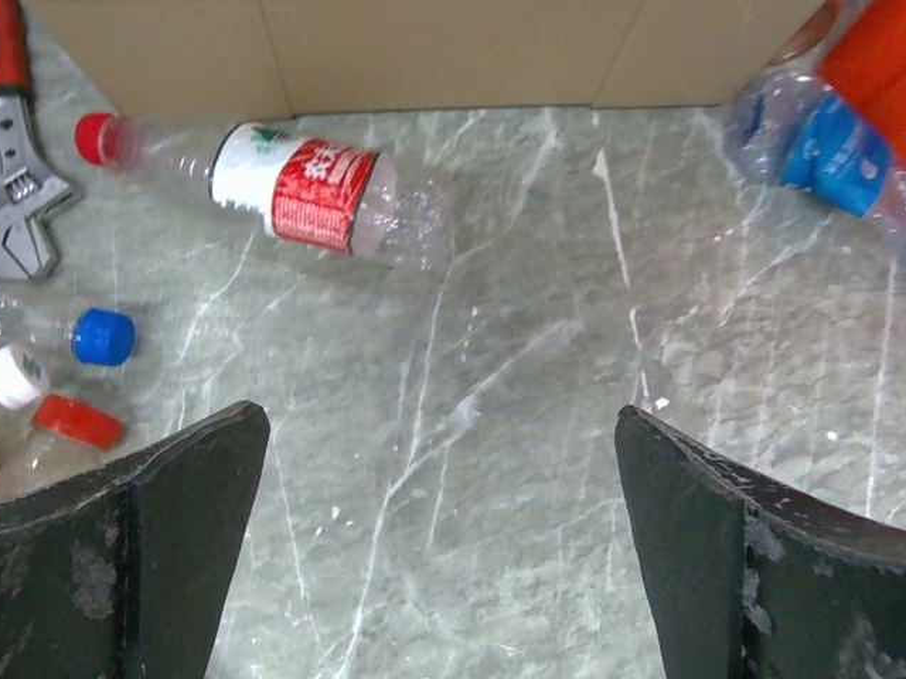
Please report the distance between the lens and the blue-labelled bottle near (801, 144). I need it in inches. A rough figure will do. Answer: 15 inches
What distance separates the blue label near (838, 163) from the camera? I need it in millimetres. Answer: 377 millimetres
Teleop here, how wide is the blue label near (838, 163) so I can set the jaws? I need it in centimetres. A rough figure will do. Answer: 6 centimetres
